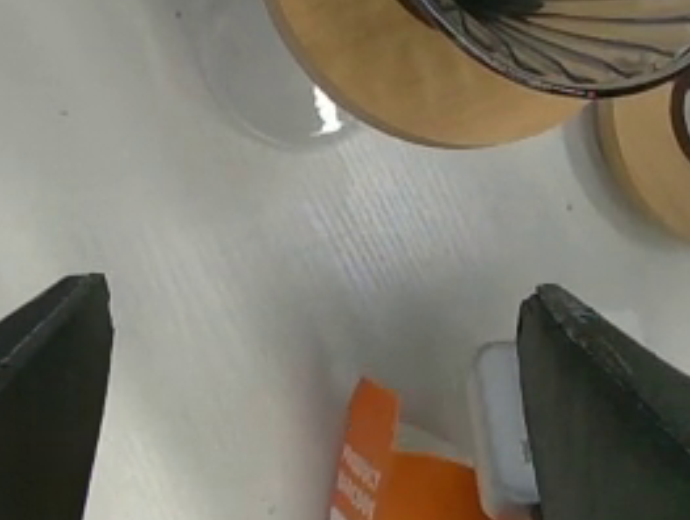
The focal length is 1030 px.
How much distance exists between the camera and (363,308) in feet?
1.39

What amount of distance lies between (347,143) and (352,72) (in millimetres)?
153

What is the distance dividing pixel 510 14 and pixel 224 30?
0.529 ft

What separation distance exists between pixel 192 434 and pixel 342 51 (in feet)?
0.62

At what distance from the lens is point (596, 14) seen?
26.7cm

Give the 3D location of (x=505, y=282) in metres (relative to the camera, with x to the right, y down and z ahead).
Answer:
(0.069, 0.009, 0.449)

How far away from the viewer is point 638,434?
96 millimetres

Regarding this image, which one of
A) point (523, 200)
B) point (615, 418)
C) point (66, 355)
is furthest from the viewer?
point (523, 200)

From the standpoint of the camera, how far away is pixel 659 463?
0.296ft

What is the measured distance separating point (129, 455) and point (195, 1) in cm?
17.8

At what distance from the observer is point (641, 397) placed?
0.10m

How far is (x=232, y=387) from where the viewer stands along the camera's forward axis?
0.41 meters

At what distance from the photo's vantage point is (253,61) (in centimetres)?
40.9

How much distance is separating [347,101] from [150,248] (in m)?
0.15

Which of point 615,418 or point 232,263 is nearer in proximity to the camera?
point 615,418

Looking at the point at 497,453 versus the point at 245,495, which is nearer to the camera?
the point at 497,453

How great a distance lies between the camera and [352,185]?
42.4 cm

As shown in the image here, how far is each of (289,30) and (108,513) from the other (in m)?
0.21

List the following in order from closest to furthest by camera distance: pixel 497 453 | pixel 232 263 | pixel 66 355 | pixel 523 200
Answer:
pixel 66 355 < pixel 497 453 < pixel 232 263 < pixel 523 200

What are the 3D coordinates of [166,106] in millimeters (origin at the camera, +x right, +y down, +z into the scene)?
(-70, -60, 396)

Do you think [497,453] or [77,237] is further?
[77,237]

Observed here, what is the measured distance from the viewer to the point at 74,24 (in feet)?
1.26

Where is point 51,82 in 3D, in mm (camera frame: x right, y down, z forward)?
(-112, -67, 381)
